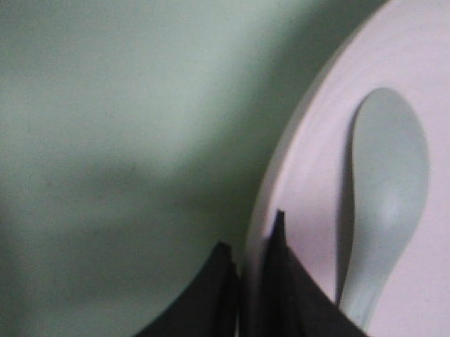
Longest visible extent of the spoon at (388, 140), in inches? 3.1
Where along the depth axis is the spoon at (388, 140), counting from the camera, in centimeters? 16.5
